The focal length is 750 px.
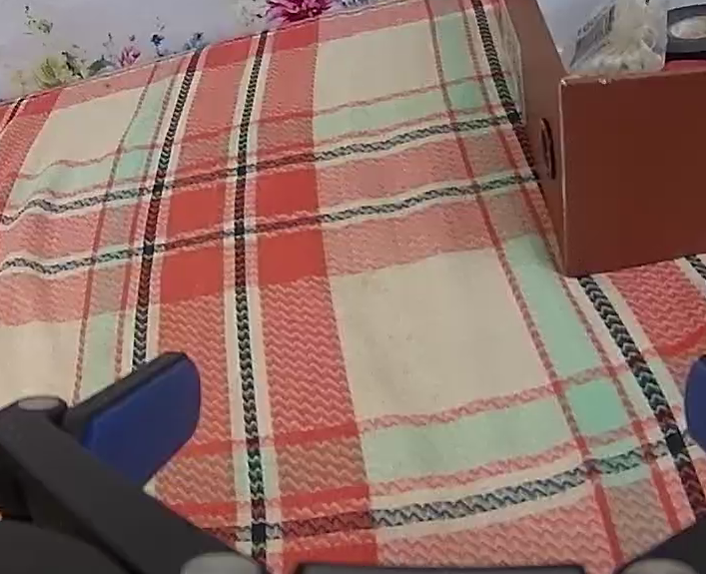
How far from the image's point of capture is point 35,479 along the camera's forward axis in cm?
8.0

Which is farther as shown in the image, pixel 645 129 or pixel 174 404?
pixel 645 129

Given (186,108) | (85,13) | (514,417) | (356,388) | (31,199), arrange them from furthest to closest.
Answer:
1. (85,13)
2. (186,108)
3. (31,199)
4. (356,388)
5. (514,417)

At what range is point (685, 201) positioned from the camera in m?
0.265

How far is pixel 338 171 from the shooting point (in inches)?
14.77

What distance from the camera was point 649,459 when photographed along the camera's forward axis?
0.771 feet

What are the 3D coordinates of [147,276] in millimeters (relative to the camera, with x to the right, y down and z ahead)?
(-98, -4, 348)

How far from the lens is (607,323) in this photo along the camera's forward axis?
27.8 centimetres

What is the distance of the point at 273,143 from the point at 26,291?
0.509 ft

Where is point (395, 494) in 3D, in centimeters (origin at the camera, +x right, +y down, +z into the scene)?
(1.3, 7.1, 24.8)

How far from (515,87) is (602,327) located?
0.162 meters

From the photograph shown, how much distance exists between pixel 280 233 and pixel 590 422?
0.561 ft

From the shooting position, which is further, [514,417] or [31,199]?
[31,199]

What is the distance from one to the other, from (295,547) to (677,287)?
7.01 inches

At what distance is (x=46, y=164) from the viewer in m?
0.428

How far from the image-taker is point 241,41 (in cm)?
48.8

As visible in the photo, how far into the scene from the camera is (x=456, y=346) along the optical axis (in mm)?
287

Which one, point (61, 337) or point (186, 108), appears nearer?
point (61, 337)

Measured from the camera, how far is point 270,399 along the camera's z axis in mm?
286

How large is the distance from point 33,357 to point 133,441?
24.0 centimetres

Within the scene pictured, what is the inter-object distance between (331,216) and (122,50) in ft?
0.881

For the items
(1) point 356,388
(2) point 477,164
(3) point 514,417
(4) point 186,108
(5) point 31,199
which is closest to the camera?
(3) point 514,417

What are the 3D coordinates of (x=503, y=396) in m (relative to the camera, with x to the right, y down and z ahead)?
(0.054, 0.041, 0.266)
